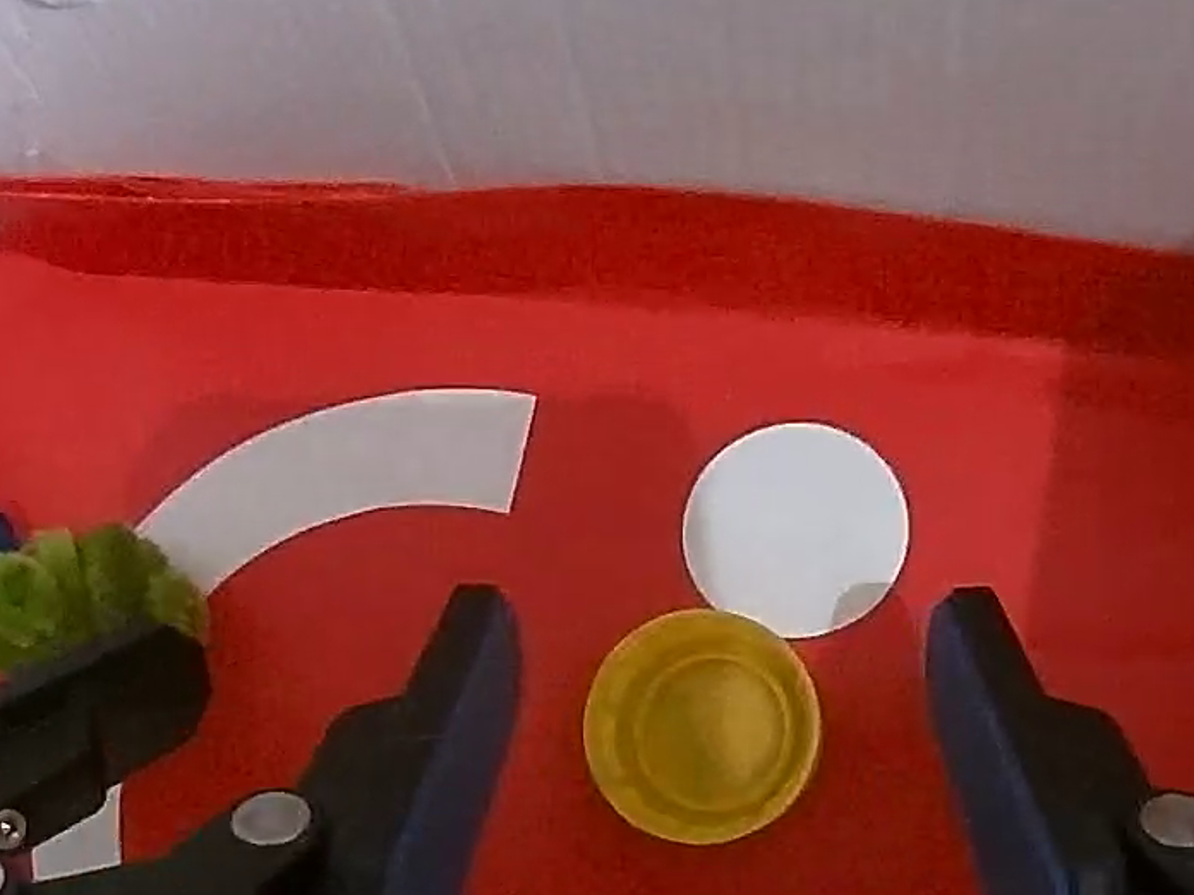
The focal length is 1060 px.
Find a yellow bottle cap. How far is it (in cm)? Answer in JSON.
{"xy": [700, 724], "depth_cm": 13.2}
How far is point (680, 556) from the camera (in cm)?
15.2
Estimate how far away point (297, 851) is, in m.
0.073
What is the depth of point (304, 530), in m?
0.161
